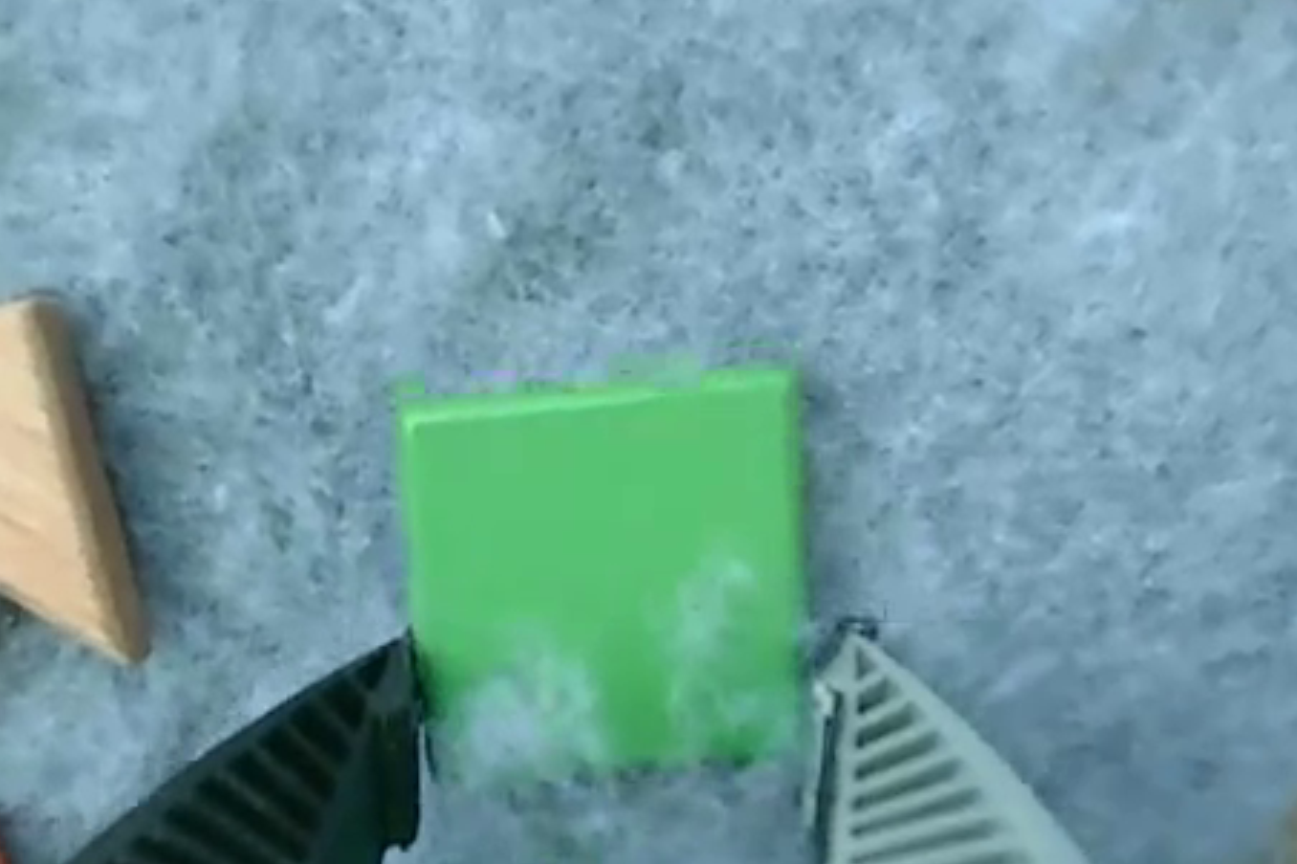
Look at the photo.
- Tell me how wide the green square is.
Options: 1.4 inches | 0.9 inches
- 1.4 inches
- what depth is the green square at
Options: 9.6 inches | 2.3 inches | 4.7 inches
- 4.7 inches
